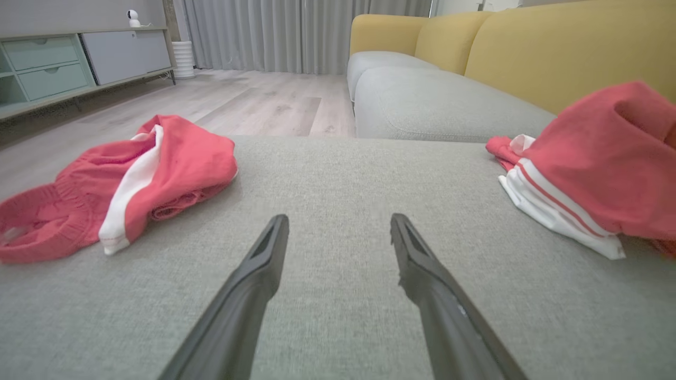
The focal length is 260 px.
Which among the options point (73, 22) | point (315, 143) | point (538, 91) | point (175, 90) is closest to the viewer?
point (315, 143)

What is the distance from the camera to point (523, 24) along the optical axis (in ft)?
3.256

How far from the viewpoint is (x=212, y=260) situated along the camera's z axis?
0.637 ft

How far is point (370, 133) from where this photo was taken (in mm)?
820

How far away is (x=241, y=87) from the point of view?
2428 millimetres

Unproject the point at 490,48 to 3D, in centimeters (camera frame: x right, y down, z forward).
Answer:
(73.3, -73.7, 121.4)

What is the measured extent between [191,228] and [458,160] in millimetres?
324

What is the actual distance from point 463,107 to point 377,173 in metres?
0.534

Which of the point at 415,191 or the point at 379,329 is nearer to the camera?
the point at 379,329

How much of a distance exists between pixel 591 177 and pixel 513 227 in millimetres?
68

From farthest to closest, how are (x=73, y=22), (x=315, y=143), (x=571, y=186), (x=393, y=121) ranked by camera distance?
1. (x=73, y=22)
2. (x=393, y=121)
3. (x=315, y=143)
4. (x=571, y=186)

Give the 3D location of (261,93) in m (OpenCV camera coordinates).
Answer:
(-0.674, -0.947, 2.248)

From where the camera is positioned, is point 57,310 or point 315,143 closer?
point 57,310

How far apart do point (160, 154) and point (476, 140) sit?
0.627m

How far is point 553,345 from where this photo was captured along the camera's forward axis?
0.152 metres

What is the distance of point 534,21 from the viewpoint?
0.937 m

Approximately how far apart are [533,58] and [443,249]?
1.117 metres

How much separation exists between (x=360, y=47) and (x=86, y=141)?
2.287 metres

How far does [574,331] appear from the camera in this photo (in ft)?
0.517

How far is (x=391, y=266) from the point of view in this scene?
0.194 metres

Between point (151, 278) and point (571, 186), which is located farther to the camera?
point (571, 186)

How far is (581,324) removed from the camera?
16.1 centimetres

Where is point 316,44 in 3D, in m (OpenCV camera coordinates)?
(-0.274, -1.956, 3.168)
